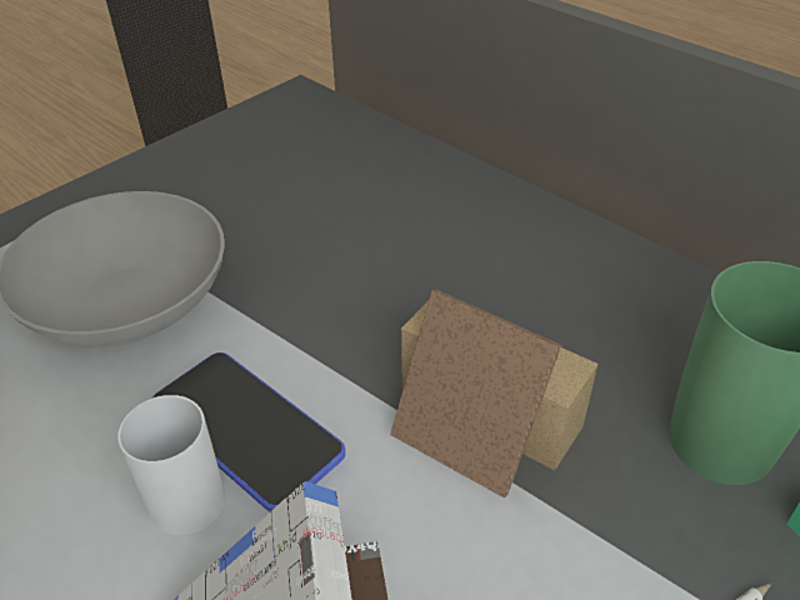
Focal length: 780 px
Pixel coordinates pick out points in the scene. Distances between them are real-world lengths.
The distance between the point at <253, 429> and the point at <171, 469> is 10.1cm.
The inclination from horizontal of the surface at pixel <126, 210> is 62°.
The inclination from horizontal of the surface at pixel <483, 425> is 63°.
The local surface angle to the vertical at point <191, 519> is 1°.
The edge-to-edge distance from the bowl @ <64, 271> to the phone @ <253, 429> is 3.7cm.
